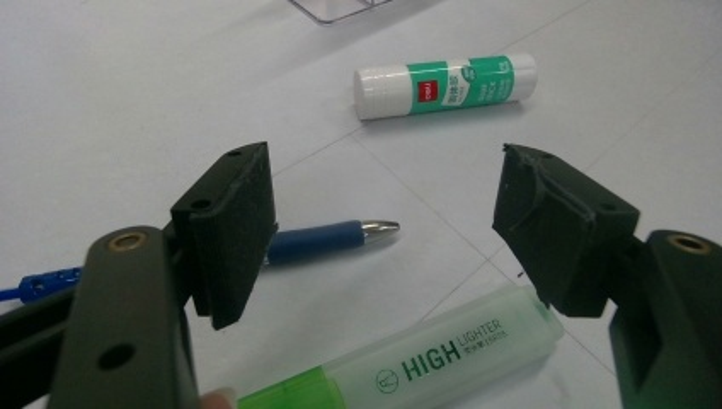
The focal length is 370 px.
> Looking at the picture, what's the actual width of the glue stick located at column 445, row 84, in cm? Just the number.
2.4
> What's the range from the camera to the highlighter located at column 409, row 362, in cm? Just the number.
11.6
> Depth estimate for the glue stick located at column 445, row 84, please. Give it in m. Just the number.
0.187
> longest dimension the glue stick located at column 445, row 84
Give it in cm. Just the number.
9.8
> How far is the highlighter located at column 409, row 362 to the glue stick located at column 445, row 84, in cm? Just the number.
13.4
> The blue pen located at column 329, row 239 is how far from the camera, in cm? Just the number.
14.8
